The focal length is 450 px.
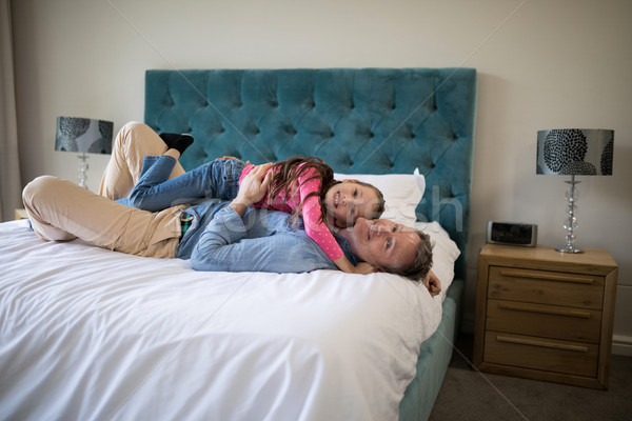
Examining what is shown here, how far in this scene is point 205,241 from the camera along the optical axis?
1399 millimetres

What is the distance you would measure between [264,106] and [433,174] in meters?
1.07

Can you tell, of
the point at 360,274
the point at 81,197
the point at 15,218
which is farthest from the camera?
the point at 15,218

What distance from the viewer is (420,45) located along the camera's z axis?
8.39ft

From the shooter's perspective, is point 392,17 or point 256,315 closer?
point 256,315

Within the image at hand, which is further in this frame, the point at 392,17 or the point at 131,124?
the point at 392,17

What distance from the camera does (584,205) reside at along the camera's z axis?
238 cm

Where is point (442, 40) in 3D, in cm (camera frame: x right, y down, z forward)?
(70, -94, 252)

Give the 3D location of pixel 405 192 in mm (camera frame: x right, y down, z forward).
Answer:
(446, -92, 2275)

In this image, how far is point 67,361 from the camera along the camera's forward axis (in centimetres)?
95

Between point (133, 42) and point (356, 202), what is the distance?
238 cm

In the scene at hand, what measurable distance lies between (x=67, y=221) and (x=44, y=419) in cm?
81

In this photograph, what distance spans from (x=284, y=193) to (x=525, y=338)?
126 centimetres

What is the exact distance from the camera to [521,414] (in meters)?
1.69

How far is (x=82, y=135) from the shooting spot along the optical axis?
283 centimetres

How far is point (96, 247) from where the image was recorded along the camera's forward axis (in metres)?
1.64

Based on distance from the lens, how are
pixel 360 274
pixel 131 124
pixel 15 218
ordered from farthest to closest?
1. pixel 15 218
2. pixel 131 124
3. pixel 360 274

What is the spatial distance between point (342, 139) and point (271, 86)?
0.55m

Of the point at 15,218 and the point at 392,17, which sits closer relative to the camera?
the point at 392,17

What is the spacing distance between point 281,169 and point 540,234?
1581 mm

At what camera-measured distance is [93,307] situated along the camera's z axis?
101 cm

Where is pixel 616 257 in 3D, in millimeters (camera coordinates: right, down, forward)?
(1559, 243, 2352)

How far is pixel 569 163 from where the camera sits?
6.75 feet
